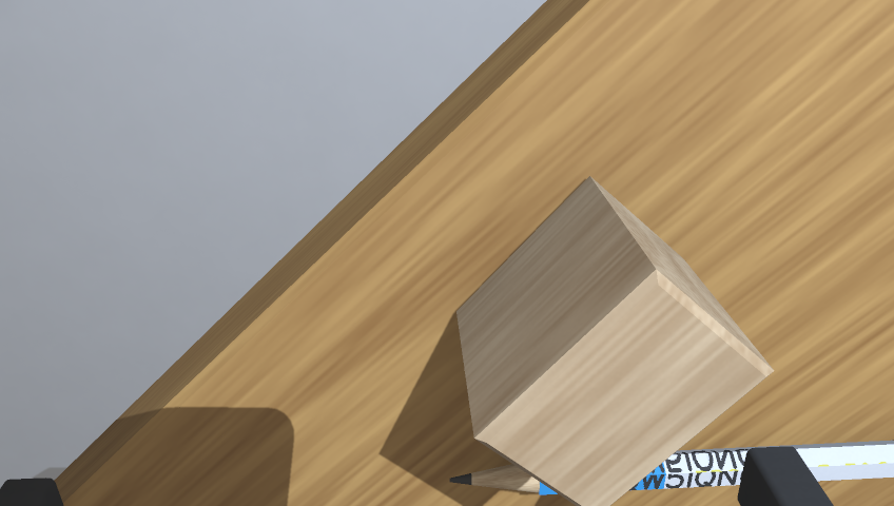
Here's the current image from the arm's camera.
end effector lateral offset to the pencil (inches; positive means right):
2.9
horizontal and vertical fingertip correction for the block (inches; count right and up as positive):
1.2, 0.9
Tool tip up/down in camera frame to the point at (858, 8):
up
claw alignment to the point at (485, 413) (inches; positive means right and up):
0.5, 0.3
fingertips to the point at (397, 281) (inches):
1.9
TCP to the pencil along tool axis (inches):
1.6
